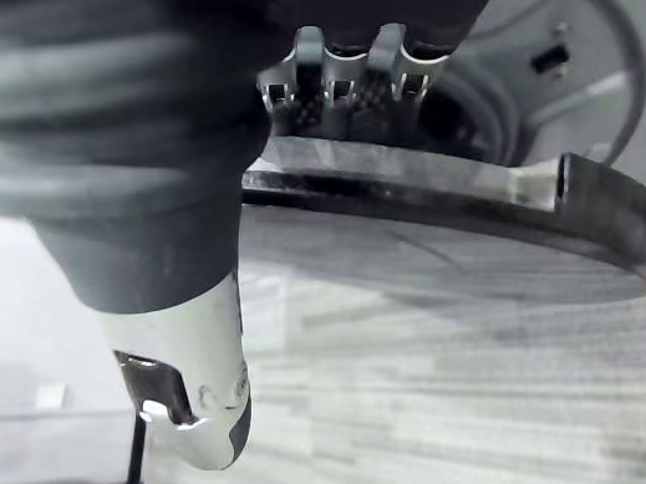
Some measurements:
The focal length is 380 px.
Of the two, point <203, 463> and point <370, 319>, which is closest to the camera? point <203, 463>
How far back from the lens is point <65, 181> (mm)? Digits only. 68
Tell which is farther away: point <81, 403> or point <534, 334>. point <81, 403>
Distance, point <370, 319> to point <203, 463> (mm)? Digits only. 724
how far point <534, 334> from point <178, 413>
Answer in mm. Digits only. 690
